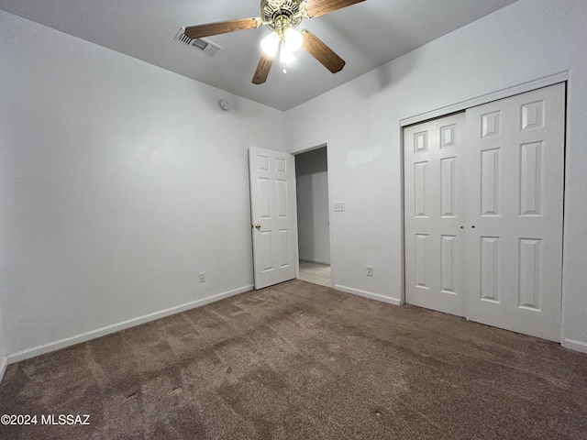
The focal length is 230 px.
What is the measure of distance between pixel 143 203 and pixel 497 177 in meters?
3.38

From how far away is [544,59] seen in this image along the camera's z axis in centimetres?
173

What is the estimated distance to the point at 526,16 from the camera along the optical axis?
1774mm

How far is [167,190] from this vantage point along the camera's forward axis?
101 inches

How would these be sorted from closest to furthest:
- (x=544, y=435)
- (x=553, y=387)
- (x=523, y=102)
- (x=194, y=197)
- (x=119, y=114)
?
(x=544, y=435)
(x=553, y=387)
(x=523, y=102)
(x=119, y=114)
(x=194, y=197)

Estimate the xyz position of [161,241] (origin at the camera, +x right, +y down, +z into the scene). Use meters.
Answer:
(-1.45, 0.24, 2.54)

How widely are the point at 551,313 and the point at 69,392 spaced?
3500mm

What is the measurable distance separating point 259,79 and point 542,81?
7.33 feet

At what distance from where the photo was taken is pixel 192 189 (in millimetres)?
2766

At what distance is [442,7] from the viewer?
1.85 metres

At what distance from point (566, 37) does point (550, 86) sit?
1.04ft

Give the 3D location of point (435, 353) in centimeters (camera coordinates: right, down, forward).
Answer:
(106, 100, 172)

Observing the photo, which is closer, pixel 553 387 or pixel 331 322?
pixel 553 387

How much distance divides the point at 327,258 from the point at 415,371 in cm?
339

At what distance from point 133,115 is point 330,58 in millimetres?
2022

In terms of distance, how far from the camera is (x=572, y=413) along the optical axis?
46.6 inches

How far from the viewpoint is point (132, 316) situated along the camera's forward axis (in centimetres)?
234

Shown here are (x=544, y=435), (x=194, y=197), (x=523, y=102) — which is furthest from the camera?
(x=194, y=197)

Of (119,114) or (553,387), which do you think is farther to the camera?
(119,114)

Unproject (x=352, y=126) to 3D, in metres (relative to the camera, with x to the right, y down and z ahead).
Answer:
(0.75, -1.19, 2.90)

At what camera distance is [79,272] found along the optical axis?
6.80 ft

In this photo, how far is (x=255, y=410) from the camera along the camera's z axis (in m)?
1.29

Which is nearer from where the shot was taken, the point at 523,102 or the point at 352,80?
the point at 523,102
